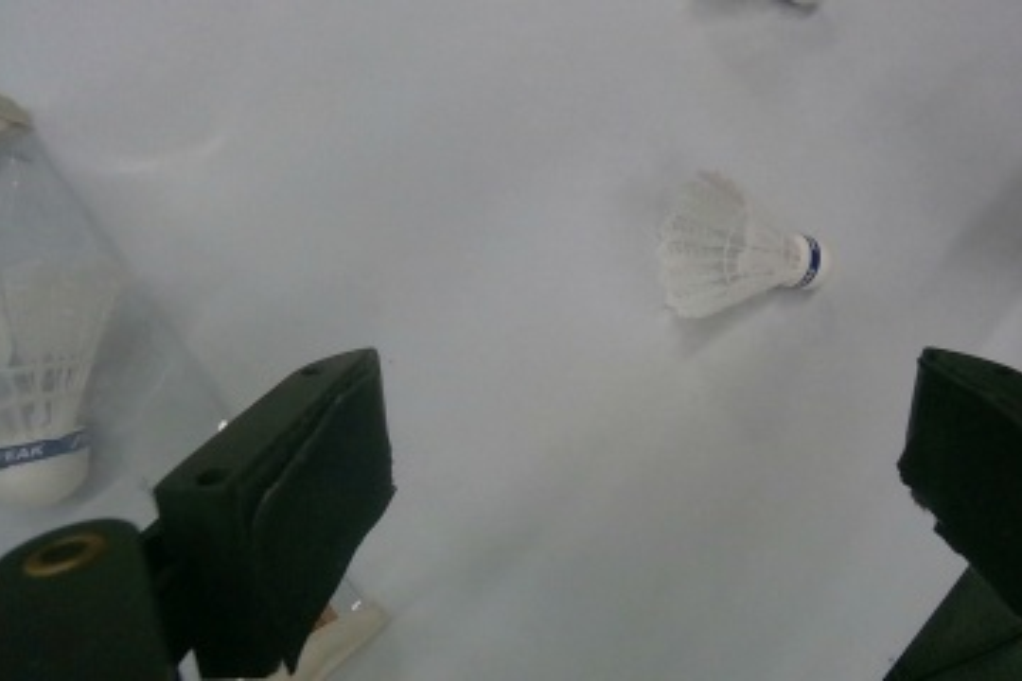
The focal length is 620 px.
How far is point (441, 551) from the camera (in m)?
0.243
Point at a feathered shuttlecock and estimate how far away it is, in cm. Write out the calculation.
Position in the image: (728, 256)
Edges: (697, 316), (766, 215)
Apparent span = √((766 − 697)² + (316 − 215)²) = 122 px
Physical span ≈ 5.8 cm
Distance = focal length × physical span ÷ apparent span = 620 × 5.8 ÷ 122 = 29.5 cm
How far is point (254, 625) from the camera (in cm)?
6.3
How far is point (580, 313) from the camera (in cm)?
28.1
